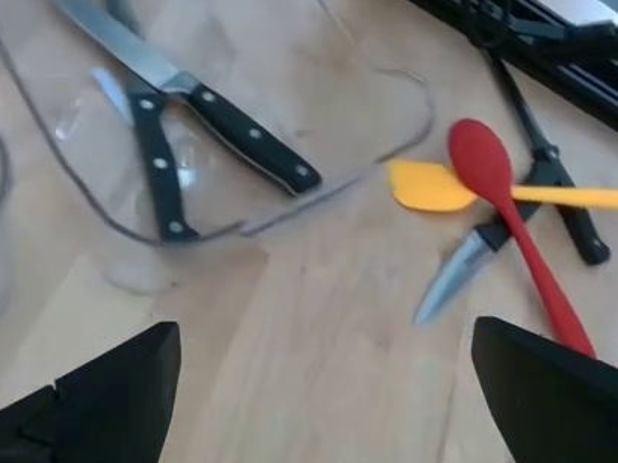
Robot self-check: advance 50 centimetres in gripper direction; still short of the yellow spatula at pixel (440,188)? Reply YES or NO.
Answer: NO.
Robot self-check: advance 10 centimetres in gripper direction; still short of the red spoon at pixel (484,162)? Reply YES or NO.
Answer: YES.
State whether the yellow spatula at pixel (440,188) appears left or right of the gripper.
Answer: Right.
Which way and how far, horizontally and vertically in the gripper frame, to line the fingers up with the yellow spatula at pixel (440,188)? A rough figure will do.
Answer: 0.11 metres right; 0.02 metres down.
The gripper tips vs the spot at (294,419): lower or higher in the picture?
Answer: Higher.
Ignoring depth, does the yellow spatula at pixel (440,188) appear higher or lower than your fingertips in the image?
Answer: Higher.
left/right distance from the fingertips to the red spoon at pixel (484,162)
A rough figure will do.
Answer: 0.14 metres right.
